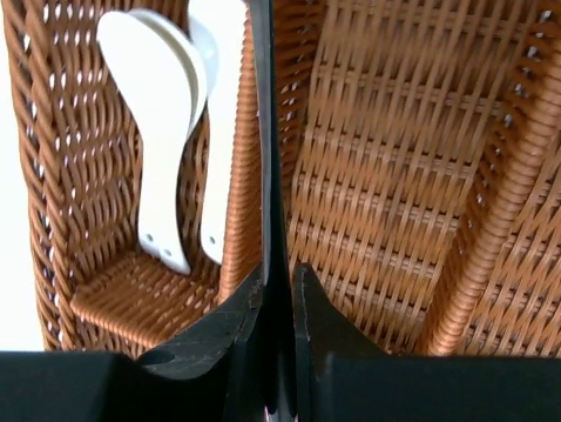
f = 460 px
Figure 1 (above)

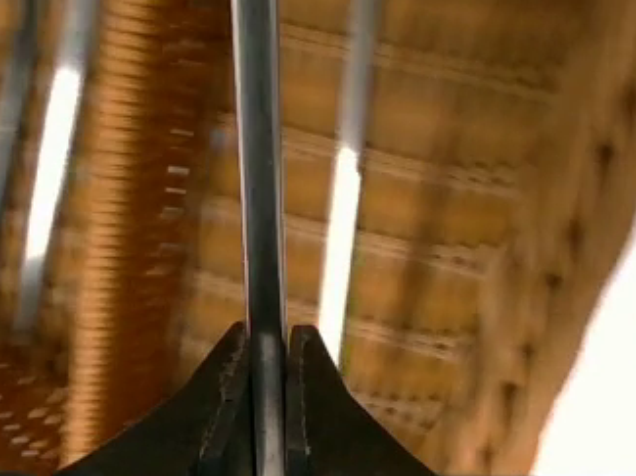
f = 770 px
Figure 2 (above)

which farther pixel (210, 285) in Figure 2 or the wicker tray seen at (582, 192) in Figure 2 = pixel (210, 285) in Figure 2
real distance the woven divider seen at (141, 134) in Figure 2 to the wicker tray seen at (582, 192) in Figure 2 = 9.0cm
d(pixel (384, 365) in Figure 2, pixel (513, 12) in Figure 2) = 10.4cm
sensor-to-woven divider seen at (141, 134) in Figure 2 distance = 16.5cm
